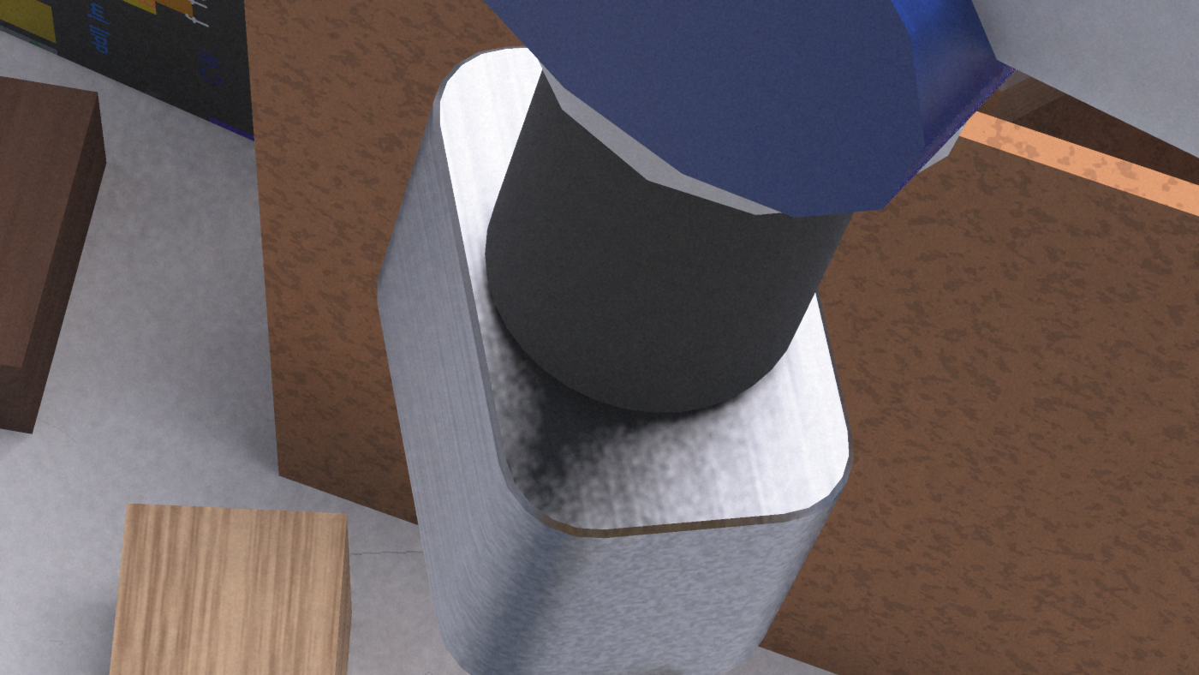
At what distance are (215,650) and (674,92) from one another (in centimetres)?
40.1

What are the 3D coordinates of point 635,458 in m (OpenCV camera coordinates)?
(0.005, 0.018, 0.704)

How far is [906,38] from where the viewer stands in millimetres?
544

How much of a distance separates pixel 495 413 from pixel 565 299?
0.03 m

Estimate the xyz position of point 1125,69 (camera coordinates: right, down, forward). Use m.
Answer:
(0.059, -0.030, 0.535)

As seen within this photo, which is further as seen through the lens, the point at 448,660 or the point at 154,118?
the point at 154,118

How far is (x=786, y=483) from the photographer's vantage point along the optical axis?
707 millimetres

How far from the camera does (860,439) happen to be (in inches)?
36.78

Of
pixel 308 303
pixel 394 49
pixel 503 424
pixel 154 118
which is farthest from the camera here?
pixel 154 118

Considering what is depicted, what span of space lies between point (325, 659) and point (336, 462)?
69 millimetres

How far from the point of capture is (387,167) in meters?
0.92

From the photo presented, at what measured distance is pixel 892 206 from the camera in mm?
859

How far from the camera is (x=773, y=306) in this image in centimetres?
68.3

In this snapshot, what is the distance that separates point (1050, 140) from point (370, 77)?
0.14 m

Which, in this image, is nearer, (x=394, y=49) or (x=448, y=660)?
(x=394, y=49)

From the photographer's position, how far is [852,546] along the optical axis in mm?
972

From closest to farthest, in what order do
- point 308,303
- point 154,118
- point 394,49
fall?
point 394,49 < point 308,303 < point 154,118

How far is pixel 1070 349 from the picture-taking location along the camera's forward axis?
87.7 cm

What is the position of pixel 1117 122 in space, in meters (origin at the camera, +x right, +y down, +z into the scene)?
(0.119, -0.049, 1.092)

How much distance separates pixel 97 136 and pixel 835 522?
0.21 meters

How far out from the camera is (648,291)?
674mm

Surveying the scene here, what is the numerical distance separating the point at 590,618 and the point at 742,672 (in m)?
0.30
